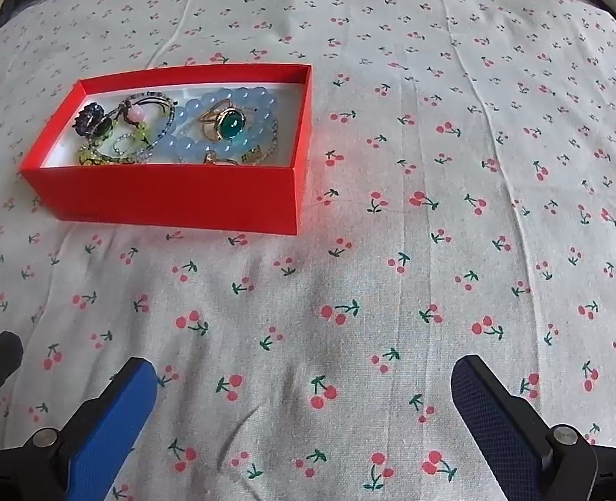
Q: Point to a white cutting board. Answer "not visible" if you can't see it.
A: not visible
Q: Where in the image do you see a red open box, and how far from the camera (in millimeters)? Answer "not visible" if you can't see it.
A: (167, 196), 187 millimeters
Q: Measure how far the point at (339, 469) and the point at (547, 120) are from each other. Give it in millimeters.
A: About 315 millimeters
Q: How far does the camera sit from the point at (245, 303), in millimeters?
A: About 189 millimeters
